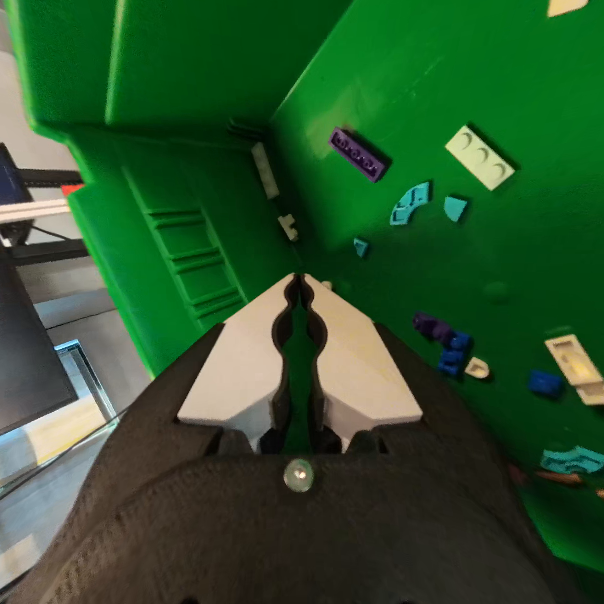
How do the purple plate at (359, 158) and the point at (236, 395) compare, which is closer to the camera?
The point at (236, 395)
With the white brick at (480, 157) as zero, what's the depth of the point at (137, 372)?
80.1 inches
Give me the range from the camera to the green bin at (196, 81).
4.3 inches
How far does the camera sit from the point at (466, 215)?
3.9 inches
Of the point at (530, 413) and the point at (220, 478), which sits deeper in the scene?
The point at (530, 413)
Checking: how far is the point at (431, 391) from my camera right now?
2.8 inches
How far are the green bin at (196, 81) and the point at (137, 372) from each other?
98.9 inches
Given 2.8 inches, is the point at (179, 125) nearer the camera than that? Reply YES or NO.
NO
